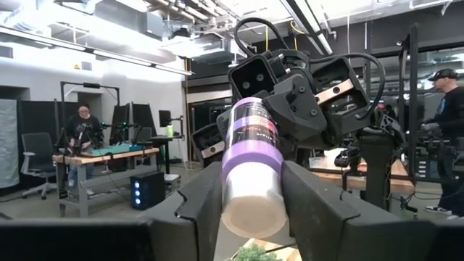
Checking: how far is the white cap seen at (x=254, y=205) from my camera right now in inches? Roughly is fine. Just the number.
4
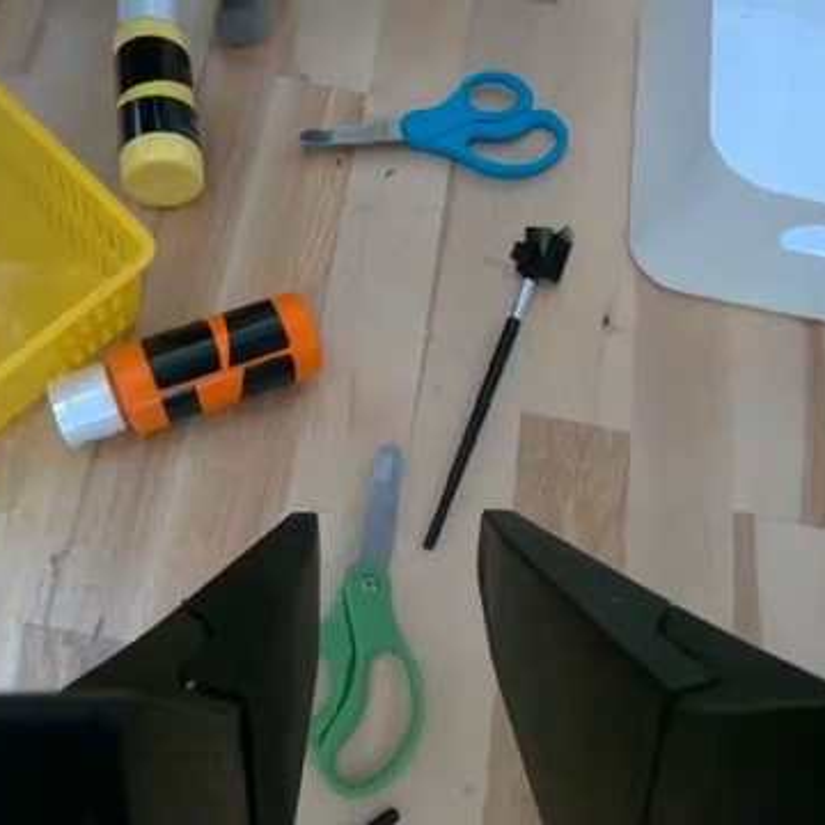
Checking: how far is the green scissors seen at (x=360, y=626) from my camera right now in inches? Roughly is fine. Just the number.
11
